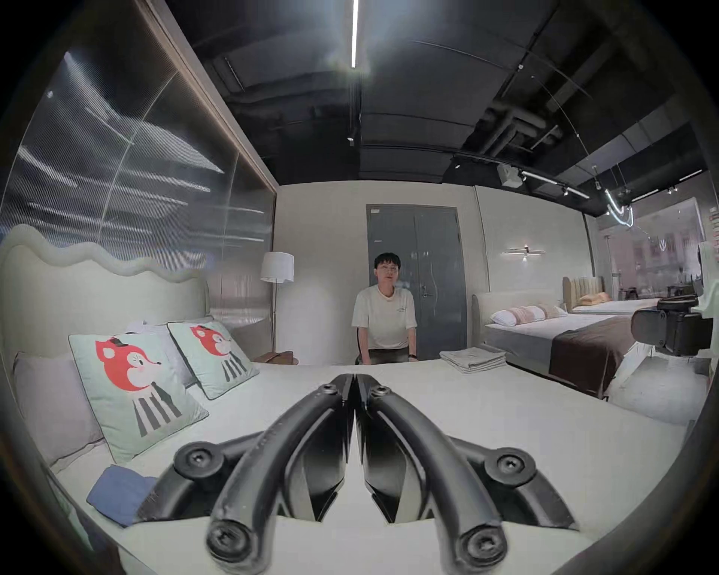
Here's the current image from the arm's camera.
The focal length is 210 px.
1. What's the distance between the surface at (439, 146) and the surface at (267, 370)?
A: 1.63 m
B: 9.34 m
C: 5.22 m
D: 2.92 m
D
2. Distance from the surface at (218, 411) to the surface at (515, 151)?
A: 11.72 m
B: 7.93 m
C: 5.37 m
C
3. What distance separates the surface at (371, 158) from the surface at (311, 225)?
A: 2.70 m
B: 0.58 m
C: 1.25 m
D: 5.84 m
C
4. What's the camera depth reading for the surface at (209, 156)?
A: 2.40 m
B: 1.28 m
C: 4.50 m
B
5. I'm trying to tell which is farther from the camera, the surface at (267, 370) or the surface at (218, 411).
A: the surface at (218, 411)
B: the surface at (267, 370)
B
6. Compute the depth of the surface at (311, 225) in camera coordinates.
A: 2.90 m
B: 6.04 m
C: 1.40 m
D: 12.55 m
A
